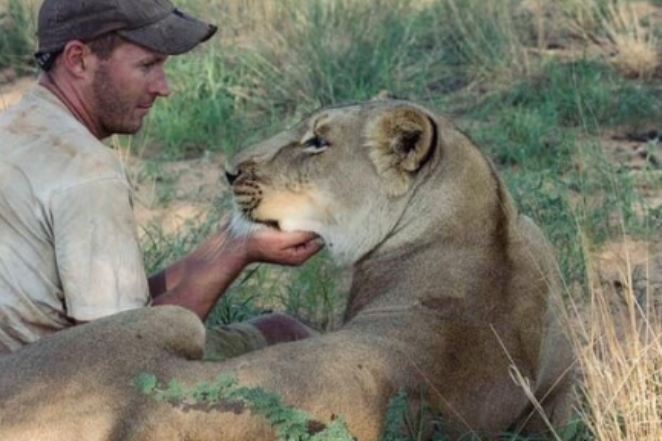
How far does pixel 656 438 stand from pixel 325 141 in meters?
1.43

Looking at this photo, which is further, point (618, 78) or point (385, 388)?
point (618, 78)

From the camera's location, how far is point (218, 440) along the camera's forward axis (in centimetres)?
318

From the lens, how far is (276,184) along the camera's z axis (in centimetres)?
439

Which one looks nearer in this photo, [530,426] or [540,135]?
[530,426]

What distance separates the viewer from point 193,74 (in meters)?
7.64

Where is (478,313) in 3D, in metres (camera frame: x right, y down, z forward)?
(0.38, 0.24, 3.93)

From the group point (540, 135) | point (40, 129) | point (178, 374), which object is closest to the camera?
point (178, 374)

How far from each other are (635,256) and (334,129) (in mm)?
1822

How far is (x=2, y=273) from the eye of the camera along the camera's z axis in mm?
3917

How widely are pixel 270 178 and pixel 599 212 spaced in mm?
1992

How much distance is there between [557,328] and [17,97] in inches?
171

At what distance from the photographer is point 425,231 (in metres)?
4.23

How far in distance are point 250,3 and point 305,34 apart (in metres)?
0.73

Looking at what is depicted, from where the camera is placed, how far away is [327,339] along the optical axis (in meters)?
3.61

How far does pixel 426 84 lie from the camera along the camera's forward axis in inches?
306

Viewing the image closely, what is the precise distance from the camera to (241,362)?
340 centimetres

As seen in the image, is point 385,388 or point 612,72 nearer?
point 385,388

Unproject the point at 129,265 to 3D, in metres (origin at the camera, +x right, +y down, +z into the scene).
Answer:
(-0.51, 0.11, 3.83)

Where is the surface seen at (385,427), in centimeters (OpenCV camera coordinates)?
(12, 47, 348)

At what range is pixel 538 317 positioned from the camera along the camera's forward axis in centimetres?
407

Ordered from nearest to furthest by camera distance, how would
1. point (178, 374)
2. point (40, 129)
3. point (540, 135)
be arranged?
1. point (178, 374)
2. point (40, 129)
3. point (540, 135)

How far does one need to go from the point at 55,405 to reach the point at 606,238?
10.4 feet
